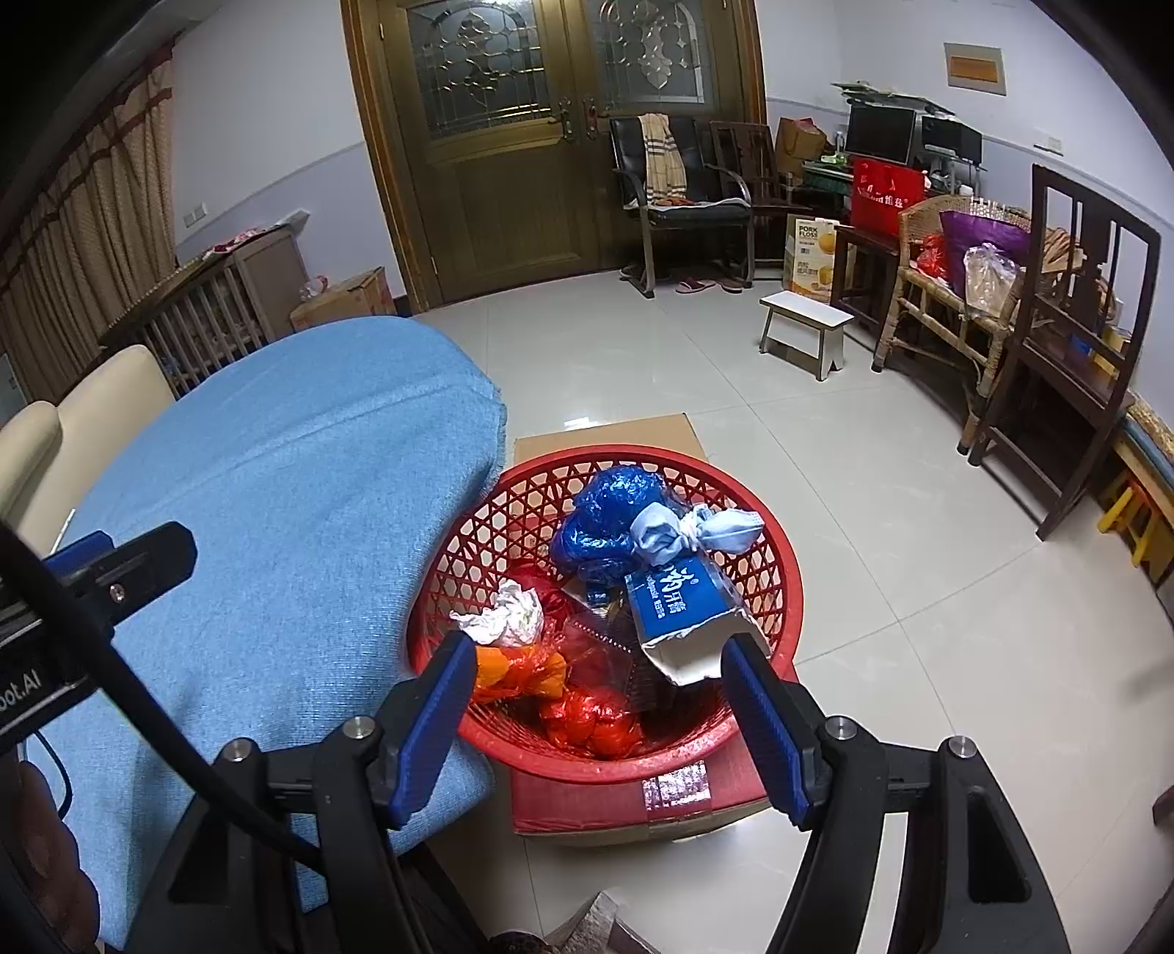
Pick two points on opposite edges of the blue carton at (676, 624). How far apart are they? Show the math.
Actual size ≈ 5.8 cm
Endpoints: (639, 643), (737, 594)
Size in the image = √((737 − 639)² + (643 − 594)²) = 110 px
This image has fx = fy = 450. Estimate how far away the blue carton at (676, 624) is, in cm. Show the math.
Depth = focal length × actual size ÷ size in the image = 450 × 5.8 ÷ 110 = 23.7 cm
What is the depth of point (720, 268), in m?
2.248
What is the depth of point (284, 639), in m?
0.195
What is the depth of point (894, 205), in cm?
106.6
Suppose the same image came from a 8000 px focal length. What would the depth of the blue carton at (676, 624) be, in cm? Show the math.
Depth = focal length × actual size ÷ size in the image = 8000 × 5.8 ÷ 110 = 421.8 cm
